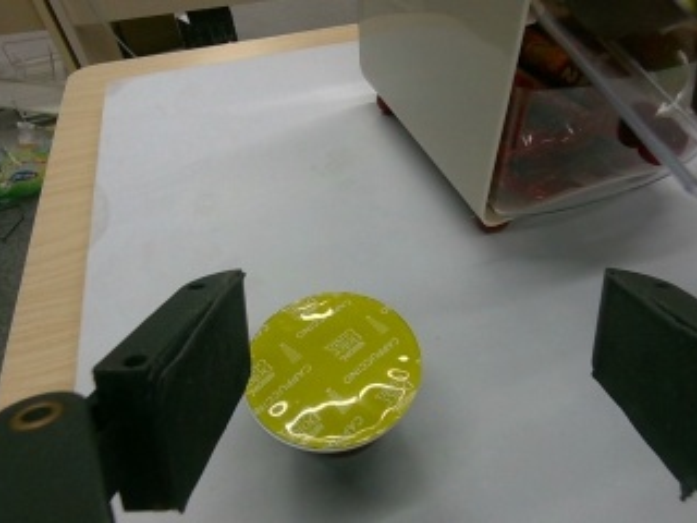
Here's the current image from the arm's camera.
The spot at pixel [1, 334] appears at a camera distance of 40.4 inches.
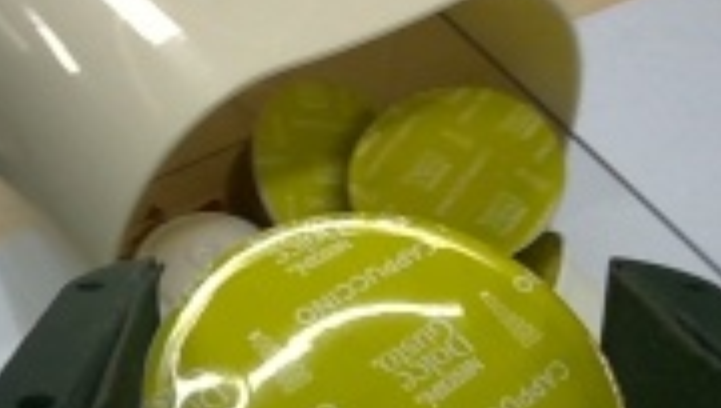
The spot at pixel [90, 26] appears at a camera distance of 7.0 inches.
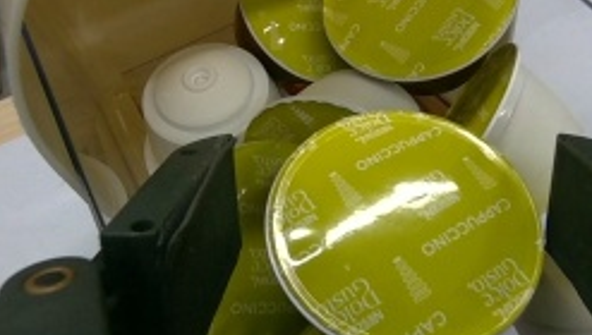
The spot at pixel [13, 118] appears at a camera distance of 16.9 inches.
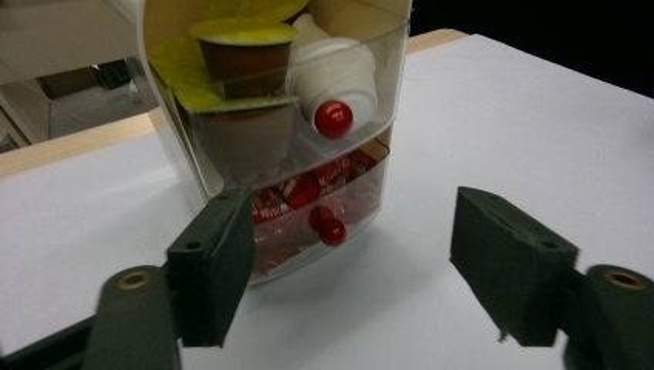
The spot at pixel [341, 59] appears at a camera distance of 6.2 inches.
